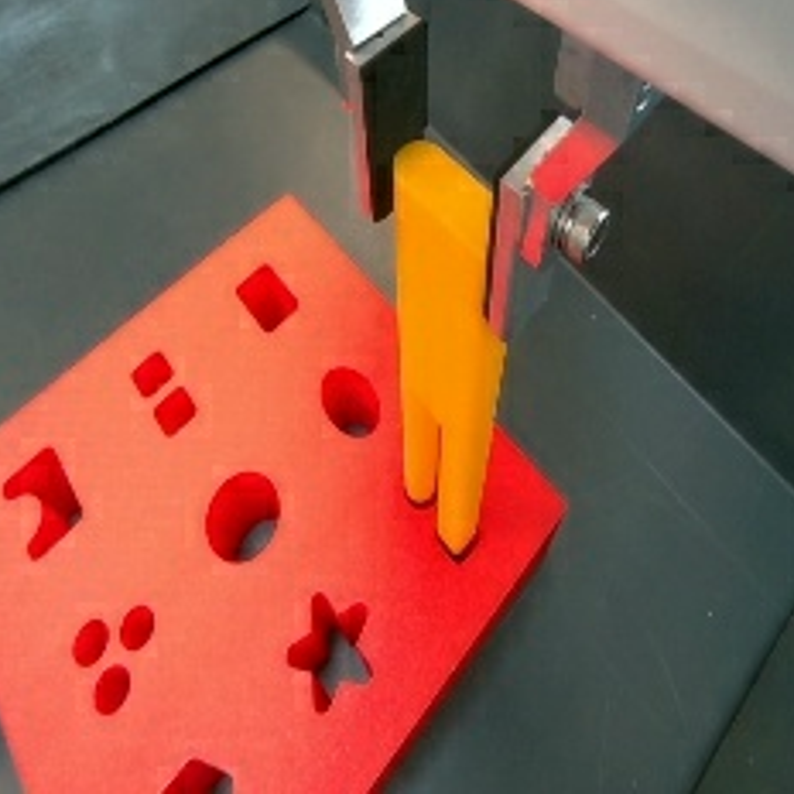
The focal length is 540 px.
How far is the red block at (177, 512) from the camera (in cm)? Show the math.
Actual size ≈ 23.1 cm
Opposite edges: (59, 380), (395, 755)
Size in pixels = √((395 − 59)² + (755 − 380)²) = 504 px
Depth = focal length × actual size ÷ size in pixels = 540 × 23.1 ÷ 504 = 24.8 cm
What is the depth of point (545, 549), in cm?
28.0
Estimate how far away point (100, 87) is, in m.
0.447
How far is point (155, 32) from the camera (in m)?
0.463
